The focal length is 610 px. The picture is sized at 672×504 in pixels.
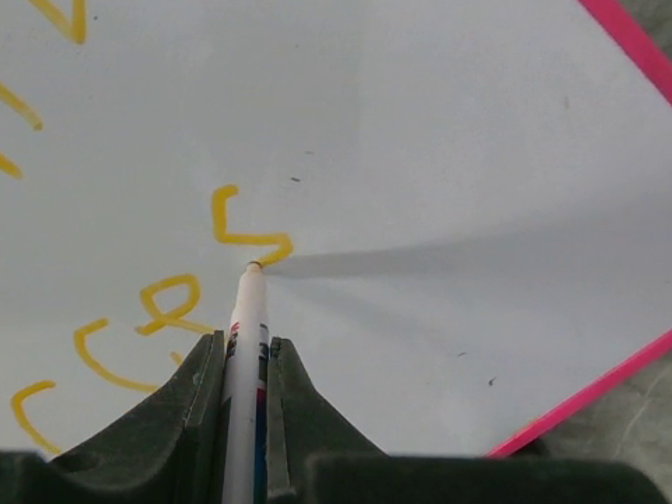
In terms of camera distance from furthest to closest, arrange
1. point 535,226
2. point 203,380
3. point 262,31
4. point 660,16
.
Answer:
point 660,16 > point 535,226 > point 262,31 > point 203,380

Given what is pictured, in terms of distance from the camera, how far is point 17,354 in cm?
20.5

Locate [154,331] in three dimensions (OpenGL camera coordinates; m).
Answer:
(-0.062, -0.027, -0.200)

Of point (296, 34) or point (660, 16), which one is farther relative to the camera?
point (660, 16)

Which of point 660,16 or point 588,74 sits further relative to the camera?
point 660,16

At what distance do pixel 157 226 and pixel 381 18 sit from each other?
0.087 meters

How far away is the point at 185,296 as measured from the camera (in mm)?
193

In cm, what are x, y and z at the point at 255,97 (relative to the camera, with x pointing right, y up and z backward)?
(-2.2, 4.2, -16.3)

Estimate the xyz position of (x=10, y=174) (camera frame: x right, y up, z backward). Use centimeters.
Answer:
(-9.7, 2.3, -17.2)

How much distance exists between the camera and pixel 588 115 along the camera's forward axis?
16.7cm

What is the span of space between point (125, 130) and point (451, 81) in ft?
0.293

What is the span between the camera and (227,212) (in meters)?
0.179

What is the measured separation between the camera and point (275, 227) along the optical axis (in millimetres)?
182

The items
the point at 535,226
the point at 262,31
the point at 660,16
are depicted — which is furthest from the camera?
the point at 660,16

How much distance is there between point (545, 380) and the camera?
210mm

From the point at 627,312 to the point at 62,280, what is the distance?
0.589ft

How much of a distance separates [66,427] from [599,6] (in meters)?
0.221

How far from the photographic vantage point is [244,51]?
15.7 centimetres

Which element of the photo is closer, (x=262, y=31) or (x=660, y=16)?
(x=262, y=31)

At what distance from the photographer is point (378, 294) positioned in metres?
0.193

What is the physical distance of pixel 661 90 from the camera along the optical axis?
16.4 centimetres

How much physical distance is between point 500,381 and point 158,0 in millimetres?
158
